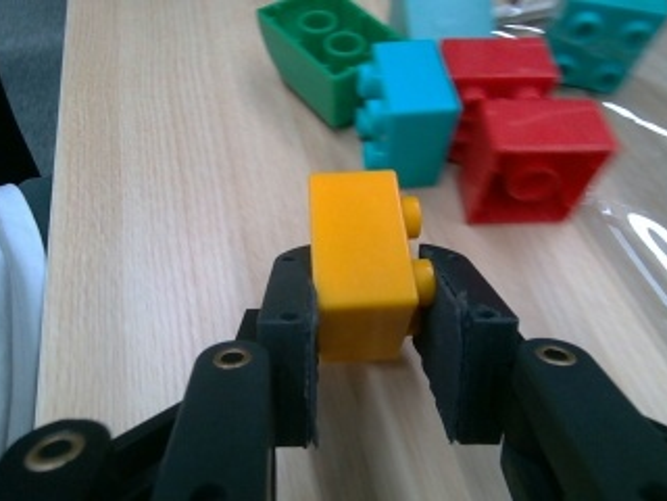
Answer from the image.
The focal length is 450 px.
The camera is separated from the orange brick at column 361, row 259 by 3 in.
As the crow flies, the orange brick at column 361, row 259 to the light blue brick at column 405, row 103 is 2 in.
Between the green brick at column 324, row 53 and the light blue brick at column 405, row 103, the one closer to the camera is the light blue brick.
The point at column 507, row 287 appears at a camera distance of 5 in.
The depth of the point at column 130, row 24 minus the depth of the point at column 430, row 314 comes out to 4 in.
